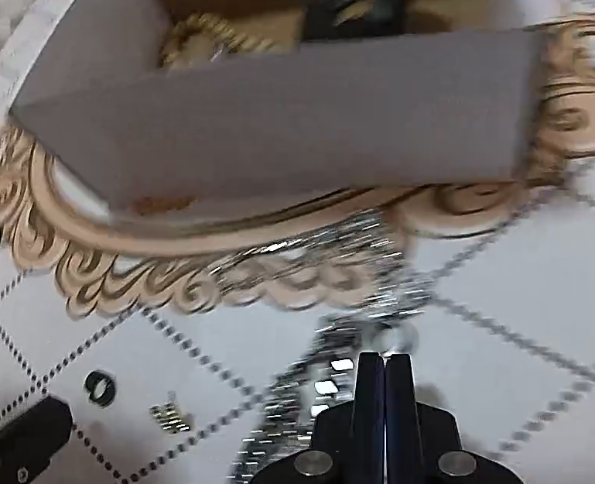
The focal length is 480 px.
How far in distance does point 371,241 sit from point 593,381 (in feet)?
0.27

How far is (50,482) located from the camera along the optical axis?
0.15 metres

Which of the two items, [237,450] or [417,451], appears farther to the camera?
[237,450]

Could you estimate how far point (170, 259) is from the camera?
0.17 m

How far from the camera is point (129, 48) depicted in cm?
20.7

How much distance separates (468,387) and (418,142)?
0.08 m

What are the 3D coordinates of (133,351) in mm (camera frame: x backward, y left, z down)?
(-163, 60, 39)

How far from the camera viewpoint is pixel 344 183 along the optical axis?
0.553 feet

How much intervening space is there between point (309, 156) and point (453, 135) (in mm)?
49

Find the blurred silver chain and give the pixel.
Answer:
(341, 339)

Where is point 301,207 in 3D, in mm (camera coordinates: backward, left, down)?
(-168, -1, -12)

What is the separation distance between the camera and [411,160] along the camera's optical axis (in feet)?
0.51

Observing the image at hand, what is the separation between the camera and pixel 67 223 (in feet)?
0.66

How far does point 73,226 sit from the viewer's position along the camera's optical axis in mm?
198

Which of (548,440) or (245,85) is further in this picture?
(245,85)

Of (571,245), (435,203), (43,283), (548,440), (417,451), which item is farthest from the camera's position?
(43,283)

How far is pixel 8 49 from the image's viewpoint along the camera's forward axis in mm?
314
